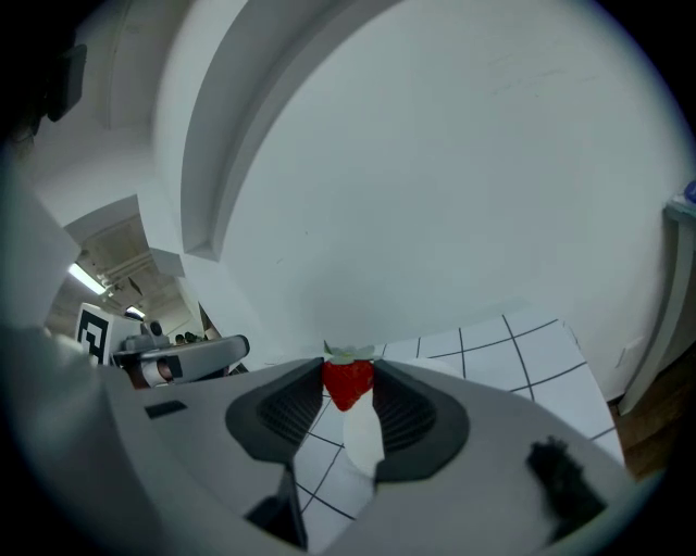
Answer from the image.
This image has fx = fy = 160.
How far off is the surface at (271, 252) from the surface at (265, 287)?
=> 7.4 in.
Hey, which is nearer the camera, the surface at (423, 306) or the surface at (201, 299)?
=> The surface at (423, 306).
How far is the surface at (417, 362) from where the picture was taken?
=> 8.1 in.
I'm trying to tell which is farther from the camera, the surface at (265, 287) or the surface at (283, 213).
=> The surface at (265, 287).
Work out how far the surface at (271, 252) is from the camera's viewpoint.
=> 19.5 in.
